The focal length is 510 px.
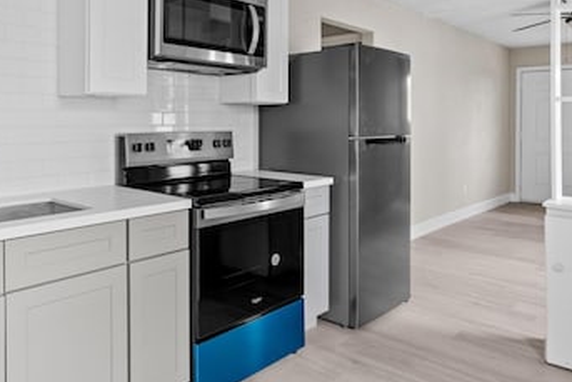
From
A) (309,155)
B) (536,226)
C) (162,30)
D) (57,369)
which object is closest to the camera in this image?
(57,369)

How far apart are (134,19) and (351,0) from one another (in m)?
2.56

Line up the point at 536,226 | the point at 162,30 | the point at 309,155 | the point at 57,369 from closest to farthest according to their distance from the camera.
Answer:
the point at 57,369 → the point at 162,30 → the point at 309,155 → the point at 536,226

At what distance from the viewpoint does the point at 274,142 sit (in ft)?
11.4

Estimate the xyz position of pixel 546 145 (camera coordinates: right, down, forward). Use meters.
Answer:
(3.81, -0.70, 7.76)

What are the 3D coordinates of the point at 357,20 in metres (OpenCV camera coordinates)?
(0.64, -1.53, 4.47)

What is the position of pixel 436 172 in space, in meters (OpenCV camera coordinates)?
(1.69, -0.23, 5.95)

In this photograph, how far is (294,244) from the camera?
2891 mm

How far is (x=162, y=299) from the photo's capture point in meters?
2.24

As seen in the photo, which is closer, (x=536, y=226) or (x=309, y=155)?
(x=309, y=155)

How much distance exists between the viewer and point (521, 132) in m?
8.08

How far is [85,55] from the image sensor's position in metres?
2.20

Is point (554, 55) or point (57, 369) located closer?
point (57, 369)

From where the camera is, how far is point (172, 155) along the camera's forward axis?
2888mm

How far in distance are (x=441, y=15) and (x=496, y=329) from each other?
3609 millimetres

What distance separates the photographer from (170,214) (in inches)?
87.5

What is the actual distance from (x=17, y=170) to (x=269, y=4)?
1737mm

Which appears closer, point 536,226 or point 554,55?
point 554,55

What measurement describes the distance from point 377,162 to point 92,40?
1908mm

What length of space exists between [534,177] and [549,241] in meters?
5.79

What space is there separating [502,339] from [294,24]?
248cm

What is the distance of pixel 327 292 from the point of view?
3320 millimetres

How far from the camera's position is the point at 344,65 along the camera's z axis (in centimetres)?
307
